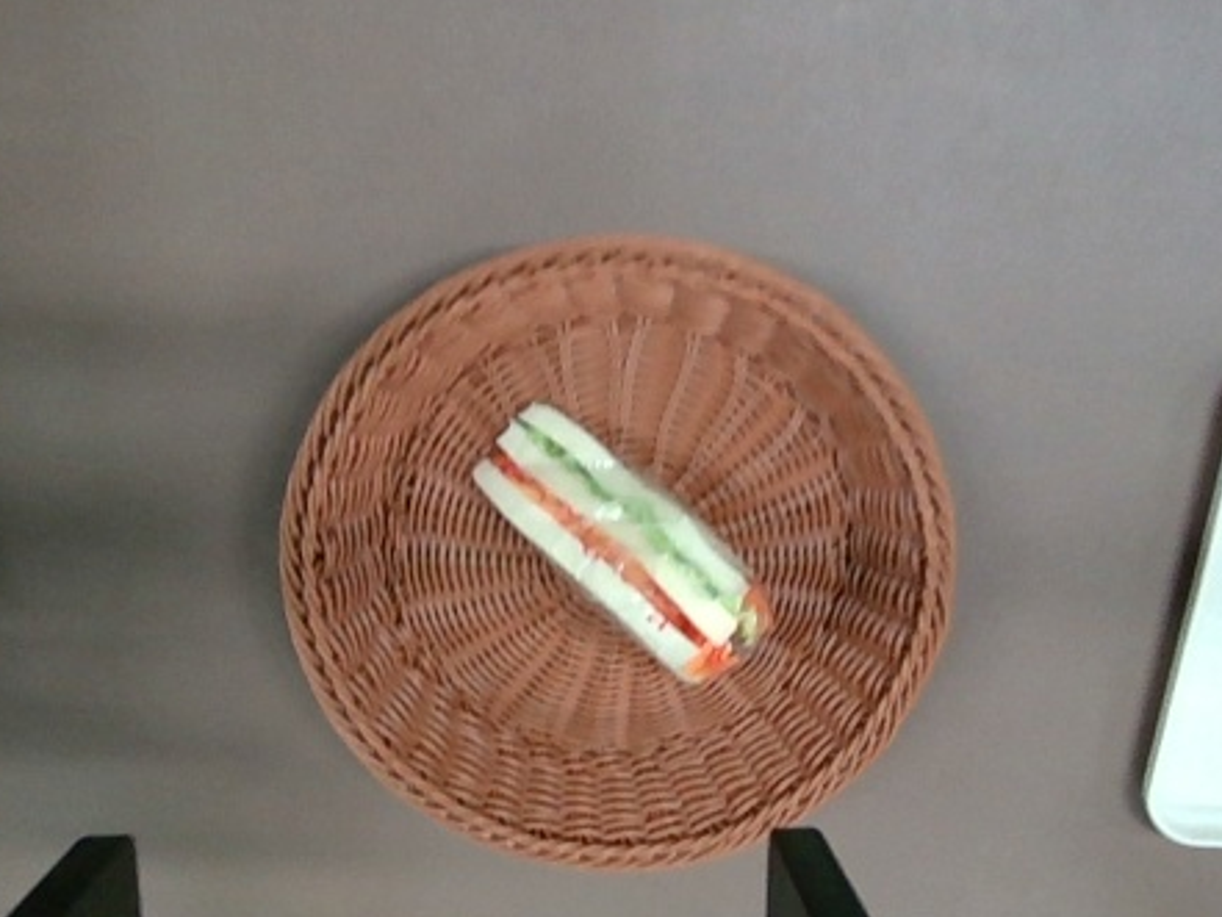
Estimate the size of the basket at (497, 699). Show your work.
Actual size ~ 28.9 cm
Edges: (281, 551), (951, 551)
Size in the image = 951 - 281 = 670 px
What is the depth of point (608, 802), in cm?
52.4
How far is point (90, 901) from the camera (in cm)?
12.9
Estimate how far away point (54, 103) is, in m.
0.463
